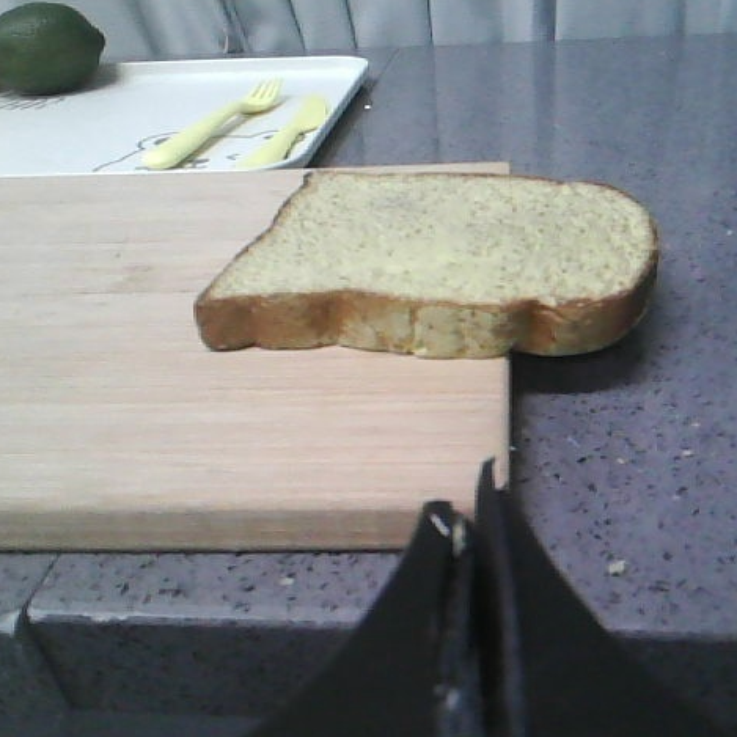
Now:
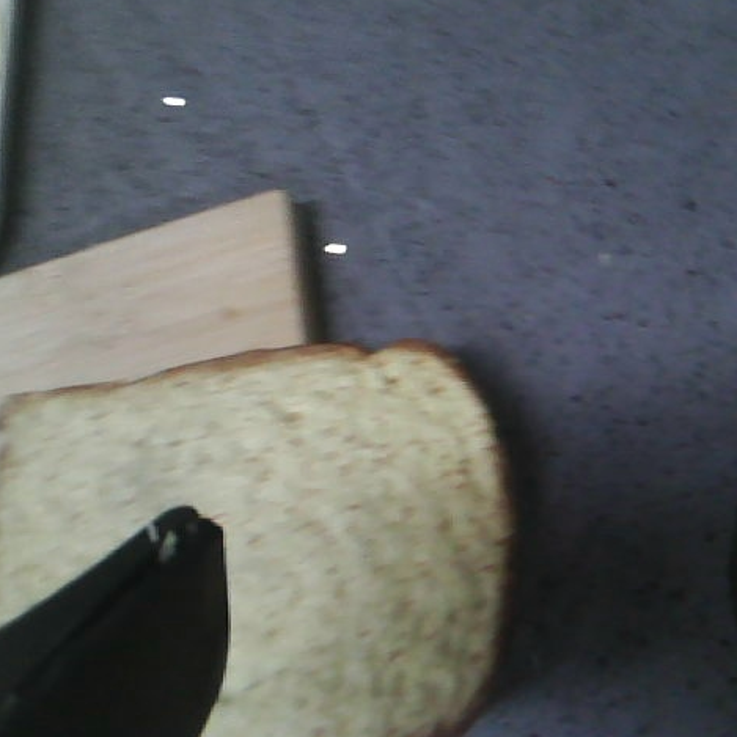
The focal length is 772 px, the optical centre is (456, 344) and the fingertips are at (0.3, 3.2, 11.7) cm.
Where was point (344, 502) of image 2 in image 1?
[538, 222]
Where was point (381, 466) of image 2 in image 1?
[566, 216]
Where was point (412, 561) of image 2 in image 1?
[582, 246]
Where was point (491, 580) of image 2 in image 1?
[637, 260]
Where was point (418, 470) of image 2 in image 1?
[593, 221]
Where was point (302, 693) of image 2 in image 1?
[490, 274]
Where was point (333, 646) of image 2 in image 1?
[519, 262]
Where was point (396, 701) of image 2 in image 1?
[559, 286]
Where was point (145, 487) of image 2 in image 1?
[400, 204]
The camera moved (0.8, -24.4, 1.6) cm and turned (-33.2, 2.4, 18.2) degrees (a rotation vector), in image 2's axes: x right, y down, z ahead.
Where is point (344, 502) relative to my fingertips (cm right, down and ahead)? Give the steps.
Same point in image 1: (538, 222)
Lens distortion: small
With the camera's turn undone = (538, 222) rotated by (33.2, -2.4, -18.2) degrees = (382, -369)
Parallax in y = -369 - 502 = -871 px
Pixels from centre = -369 - 344 = -713 px
Depth = (focal length * move down - pixels from centre * move ahead) / parallax = (772 * (-24.4) - (-713) * 1.6) / (-871) = (-18836.8 - (-1140.8)) / (-871) = -17696 / (-871) = 20.3 cm
Right of the camera = (x - centre x) * depth / focal length = (344 - 456) * 20.3 / 772 = -2.9 cm
Down from the camera = (y - centre y) * depth / focal length = (502 - 344) * 20.3 / 772 = 4.2 cm
From the fingertips = (right, down, depth) - fingertips = (-2.9, 4.2, 20.3) - (0.3, 3.2, 11.7) = (-3.2, 1.0, 8.6) cm
Between the fingers? no
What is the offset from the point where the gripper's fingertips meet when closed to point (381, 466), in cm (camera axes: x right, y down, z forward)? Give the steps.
Same point in image 1: (566, 216)
Lens distortion: small
With the camera's turn undone = (566, 216) rotated by (33.2, -2.4, -18.2) degrees = (415, -393)
Parallax in y = -393 - 466 = -859 px
Pixels from centre = -393 - 344 = -737 px
Depth = (focal length * move down - pixels from centre * move ahead) / parallax = (772 * (-24.4) - (-737) * 1.6) / (-859) = (-18836.8 - (-1179.2)) / (-859) = -17657.6 / (-859) = 20.6 cm
Right of the camera = (x - centre x) * depth / focal length = (381 - 456) * 20.6 / 772 = -2.0 cm
Down from the camera = (y - centre y) * depth / focal length = (466 - 344) * 20.6 / 772 = 3.3 cm
From the fingertips = (right, down, depth) - fingertips = (-2.0, 3.3, 20.6) - (0.3, 3.2, 11.7) = (-2.3, 0.1, 8.9) cm
Between the fingers? no
